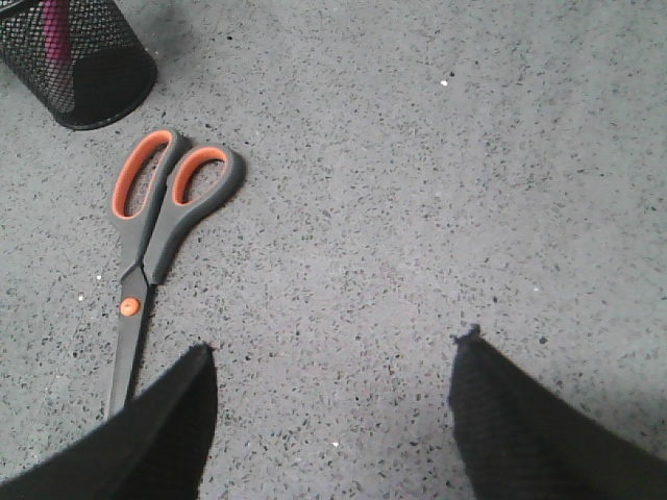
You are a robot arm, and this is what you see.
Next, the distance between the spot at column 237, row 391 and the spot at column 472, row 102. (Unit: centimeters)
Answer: About 21.1 cm
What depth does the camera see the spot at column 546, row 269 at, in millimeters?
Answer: About 245 mm
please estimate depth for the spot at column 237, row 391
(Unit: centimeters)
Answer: About 24.5 cm
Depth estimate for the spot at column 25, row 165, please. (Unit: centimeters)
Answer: About 35.5 cm
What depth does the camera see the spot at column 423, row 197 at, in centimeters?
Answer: About 27.9 cm
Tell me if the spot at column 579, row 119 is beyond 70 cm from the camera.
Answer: No
